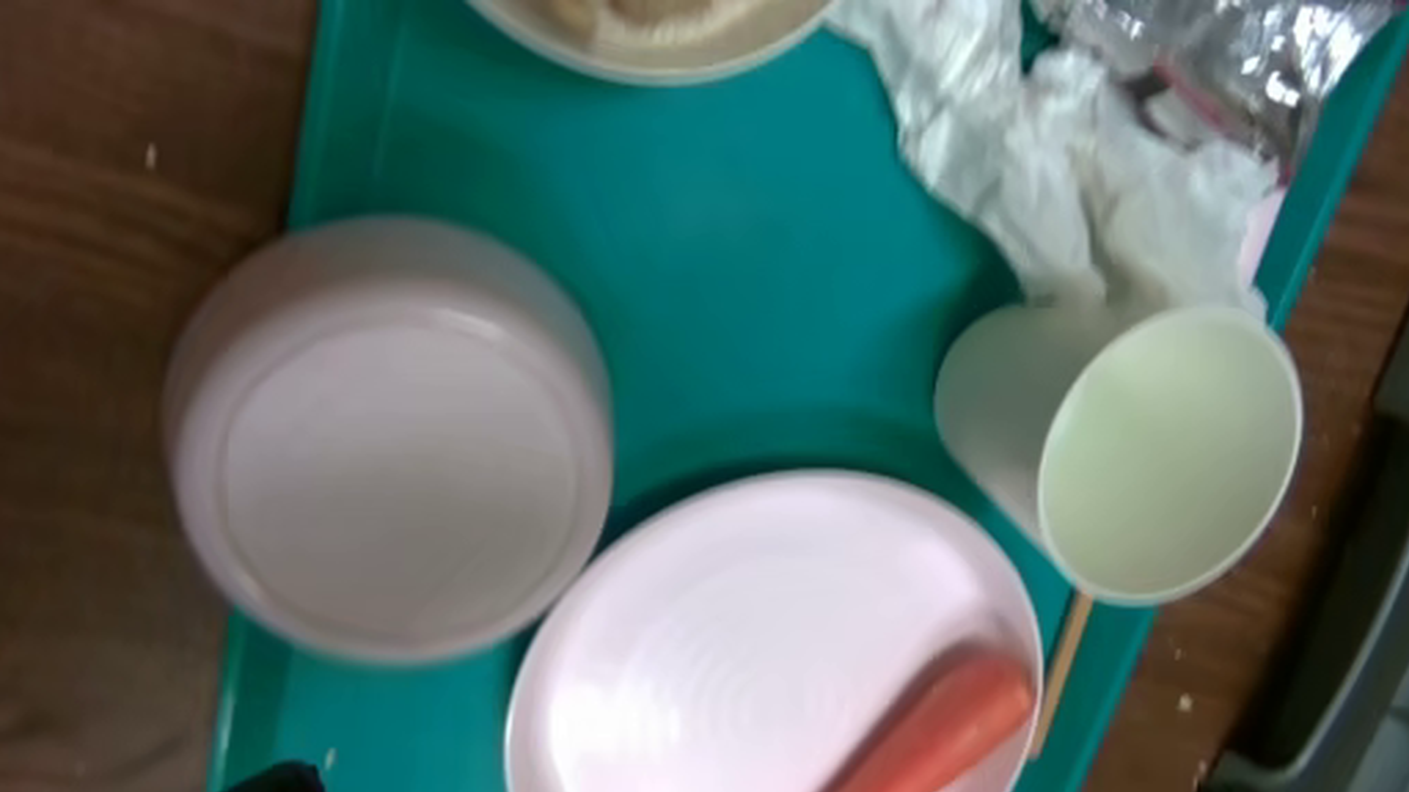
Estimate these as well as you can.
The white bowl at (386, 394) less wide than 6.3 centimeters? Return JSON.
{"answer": false}

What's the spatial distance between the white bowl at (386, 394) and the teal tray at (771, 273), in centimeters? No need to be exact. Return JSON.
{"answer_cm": 12}

